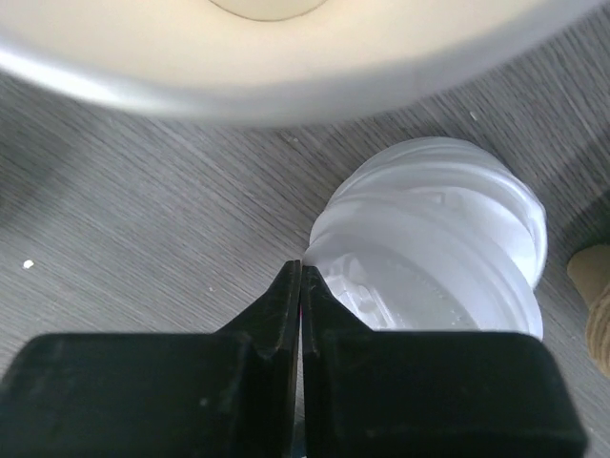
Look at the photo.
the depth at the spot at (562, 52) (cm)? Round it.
about 15cm
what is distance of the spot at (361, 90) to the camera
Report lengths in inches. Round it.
about 6in
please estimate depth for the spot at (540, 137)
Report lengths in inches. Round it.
about 6in
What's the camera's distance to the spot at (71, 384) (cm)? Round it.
about 3cm
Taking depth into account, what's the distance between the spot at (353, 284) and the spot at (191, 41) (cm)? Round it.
about 10cm
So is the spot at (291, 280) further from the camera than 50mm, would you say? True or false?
true
